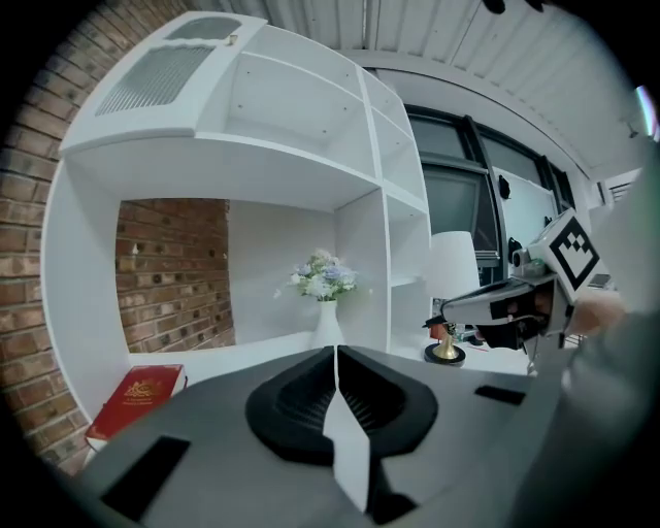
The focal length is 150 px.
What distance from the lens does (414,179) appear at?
1.752 ft

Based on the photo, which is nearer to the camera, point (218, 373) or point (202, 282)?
point (218, 373)

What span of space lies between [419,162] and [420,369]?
28.34 inches

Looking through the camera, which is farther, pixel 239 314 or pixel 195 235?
pixel 239 314

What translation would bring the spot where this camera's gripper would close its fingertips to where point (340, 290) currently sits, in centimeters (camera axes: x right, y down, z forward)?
(1.2, 0.8, 28.5)

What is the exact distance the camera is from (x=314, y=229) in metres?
0.83

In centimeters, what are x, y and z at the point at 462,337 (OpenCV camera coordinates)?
(94.7, 52.2, 88.5)

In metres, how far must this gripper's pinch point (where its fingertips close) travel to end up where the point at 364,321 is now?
0.35

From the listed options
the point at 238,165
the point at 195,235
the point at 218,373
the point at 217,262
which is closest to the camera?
the point at 238,165

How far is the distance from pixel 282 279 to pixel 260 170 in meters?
0.65

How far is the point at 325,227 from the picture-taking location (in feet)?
2.72

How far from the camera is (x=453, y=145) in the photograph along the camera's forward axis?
104.1 cm

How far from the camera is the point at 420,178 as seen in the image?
512 mm

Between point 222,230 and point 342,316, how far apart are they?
0.81 m

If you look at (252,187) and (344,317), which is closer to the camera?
(252,187)

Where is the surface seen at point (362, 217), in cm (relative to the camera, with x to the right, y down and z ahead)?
(8.5, -14.3, 43.2)

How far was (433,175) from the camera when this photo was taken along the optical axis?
3.559 feet

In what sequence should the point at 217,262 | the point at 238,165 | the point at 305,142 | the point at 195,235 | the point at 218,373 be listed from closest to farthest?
the point at 238,165 → the point at 218,373 → the point at 305,142 → the point at 195,235 → the point at 217,262

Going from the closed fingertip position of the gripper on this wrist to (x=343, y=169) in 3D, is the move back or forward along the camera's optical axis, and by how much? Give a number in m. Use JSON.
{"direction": "forward", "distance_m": 0.188}

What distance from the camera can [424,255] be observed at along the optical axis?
20.96 inches

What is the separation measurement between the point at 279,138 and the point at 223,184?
1.020ft

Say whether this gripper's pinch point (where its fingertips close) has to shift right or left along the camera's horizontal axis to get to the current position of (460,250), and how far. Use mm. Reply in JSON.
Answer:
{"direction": "right", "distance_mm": 317}

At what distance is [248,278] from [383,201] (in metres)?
0.81

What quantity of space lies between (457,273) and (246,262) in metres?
0.96

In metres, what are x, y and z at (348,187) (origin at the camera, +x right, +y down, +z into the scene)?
(0.038, -0.202, 0.369)

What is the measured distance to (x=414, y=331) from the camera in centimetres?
56.7

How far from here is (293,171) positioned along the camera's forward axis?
0.29 metres
